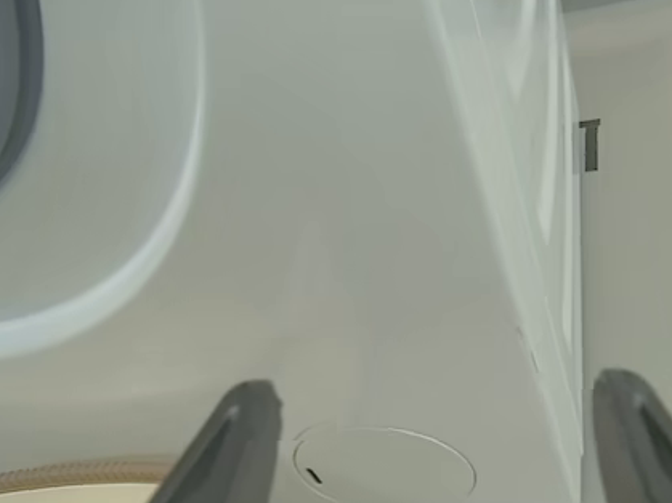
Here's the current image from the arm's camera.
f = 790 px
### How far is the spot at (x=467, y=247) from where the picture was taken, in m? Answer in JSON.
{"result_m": 0.316}

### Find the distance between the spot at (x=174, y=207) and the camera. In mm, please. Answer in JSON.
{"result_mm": 339}

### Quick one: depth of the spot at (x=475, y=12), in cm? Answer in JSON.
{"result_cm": 28.4}

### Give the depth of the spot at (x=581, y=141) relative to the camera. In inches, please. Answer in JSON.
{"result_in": 29.1}

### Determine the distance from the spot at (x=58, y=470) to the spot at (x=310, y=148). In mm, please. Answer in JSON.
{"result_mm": 294}

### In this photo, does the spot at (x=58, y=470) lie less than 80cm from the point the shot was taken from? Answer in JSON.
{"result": true}

